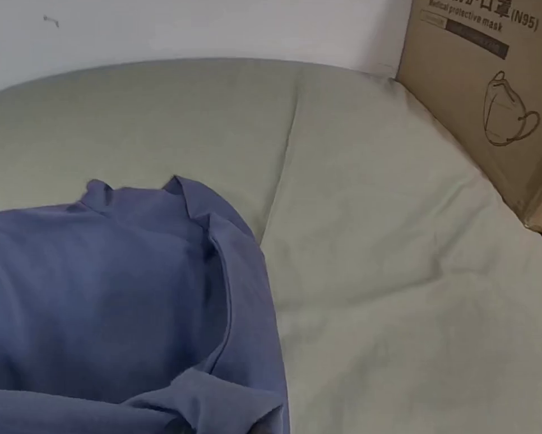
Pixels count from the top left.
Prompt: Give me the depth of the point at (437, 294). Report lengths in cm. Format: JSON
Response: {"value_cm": 26.6}

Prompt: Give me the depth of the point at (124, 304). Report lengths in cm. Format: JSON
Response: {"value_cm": 19.4}

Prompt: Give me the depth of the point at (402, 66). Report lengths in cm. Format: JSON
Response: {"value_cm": 81.0}

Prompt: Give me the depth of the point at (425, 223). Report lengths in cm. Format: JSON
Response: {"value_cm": 34.0}

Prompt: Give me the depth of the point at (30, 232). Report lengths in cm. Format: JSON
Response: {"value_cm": 22.6}

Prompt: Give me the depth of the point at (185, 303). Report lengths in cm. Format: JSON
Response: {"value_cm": 20.1}

